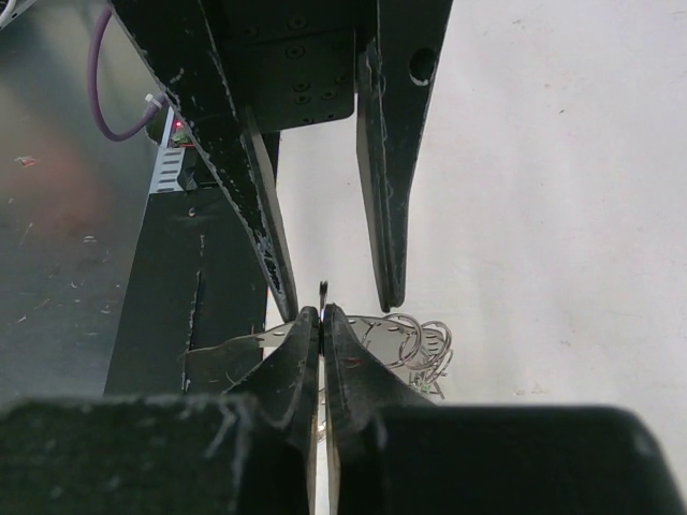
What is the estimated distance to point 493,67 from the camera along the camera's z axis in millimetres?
481

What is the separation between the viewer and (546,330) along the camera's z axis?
1.153 feet

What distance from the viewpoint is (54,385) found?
0.369 m

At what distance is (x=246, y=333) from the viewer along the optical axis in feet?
1.229

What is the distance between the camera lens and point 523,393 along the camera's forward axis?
33.3cm

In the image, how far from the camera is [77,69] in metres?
0.548

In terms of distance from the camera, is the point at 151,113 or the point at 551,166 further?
the point at 151,113

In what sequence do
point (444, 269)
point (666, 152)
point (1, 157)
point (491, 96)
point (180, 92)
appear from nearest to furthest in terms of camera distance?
point (180, 92)
point (444, 269)
point (666, 152)
point (491, 96)
point (1, 157)

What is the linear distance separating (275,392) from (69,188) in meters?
0.479

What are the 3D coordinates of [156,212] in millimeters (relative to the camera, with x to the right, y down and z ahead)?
(-180, -43, 437)

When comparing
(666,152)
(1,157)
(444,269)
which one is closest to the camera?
(444,269)

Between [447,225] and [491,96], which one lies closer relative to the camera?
[447,225]

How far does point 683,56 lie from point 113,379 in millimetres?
604

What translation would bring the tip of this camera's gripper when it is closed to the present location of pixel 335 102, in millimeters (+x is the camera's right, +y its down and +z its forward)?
(3, -78, 27)

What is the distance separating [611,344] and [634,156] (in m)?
0.181

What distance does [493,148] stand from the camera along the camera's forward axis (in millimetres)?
434

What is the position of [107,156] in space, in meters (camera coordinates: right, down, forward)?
(-0.249, -0.107, 0.478)

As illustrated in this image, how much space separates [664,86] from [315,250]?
0.367 meters

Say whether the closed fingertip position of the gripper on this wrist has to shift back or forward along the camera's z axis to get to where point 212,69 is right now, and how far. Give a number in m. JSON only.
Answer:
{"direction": "back", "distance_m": 0.031}

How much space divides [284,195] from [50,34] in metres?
0.427

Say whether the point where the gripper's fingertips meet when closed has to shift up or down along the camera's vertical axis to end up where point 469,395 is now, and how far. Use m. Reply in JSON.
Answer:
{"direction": "down", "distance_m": 0.080}

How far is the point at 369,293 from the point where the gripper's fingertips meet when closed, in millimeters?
232

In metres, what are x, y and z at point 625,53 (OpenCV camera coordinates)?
(0.282, -0.205, 0.471)

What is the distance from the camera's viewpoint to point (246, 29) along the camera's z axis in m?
0.135

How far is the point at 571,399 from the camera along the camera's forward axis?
1.076ft

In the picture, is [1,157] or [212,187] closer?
[212,187]

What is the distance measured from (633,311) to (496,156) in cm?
17.3
